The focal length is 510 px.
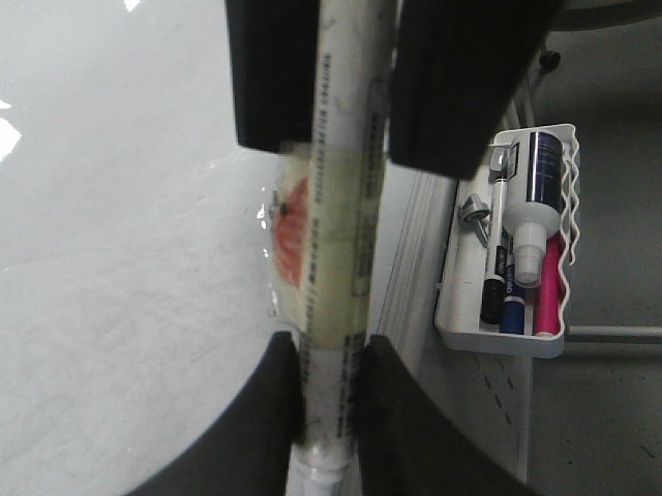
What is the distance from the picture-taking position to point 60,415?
155mm

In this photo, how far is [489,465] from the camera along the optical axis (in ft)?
0.23

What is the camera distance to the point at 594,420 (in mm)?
1030

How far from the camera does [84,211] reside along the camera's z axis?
0.19 metres

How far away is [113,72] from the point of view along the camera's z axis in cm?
22.2

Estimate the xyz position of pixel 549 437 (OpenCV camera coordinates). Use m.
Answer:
(0.441, 0.425, 1.041)

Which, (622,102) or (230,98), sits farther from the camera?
(622,102)

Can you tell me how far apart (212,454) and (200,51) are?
0.713ft

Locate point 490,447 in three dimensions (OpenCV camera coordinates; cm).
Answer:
(16.1, 22.3, 52.0)

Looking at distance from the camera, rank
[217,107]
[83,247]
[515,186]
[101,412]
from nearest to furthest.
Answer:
[101,412] → [83,247] → [217,107] → [515,186]

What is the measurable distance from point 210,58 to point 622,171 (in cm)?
140.3

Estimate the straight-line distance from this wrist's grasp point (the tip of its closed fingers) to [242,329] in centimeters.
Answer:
8.1

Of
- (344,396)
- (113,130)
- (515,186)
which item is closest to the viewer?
(344,396)

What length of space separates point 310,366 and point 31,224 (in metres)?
0.13

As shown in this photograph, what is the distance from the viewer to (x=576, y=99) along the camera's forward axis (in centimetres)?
160.7

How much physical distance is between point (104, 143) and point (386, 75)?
150 mm

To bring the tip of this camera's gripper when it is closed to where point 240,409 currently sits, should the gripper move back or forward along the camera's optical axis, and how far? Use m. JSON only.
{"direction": "back", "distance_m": 0.035}

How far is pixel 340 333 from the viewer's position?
0.10 m

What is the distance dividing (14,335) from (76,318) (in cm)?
1.7

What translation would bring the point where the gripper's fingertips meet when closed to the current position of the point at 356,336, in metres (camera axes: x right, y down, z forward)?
(0.006, -0.010, -0.011)

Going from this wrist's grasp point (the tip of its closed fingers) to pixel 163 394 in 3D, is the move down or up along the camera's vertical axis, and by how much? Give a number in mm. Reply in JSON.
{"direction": "down", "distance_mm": 22}

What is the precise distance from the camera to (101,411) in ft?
0.52

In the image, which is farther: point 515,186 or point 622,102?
point 622,102

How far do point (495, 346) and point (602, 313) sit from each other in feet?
3.04

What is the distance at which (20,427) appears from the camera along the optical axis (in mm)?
150

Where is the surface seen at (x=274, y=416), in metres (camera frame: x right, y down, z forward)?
(-0.009, 0.030, 0.080)

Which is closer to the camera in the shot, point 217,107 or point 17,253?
point 17,253
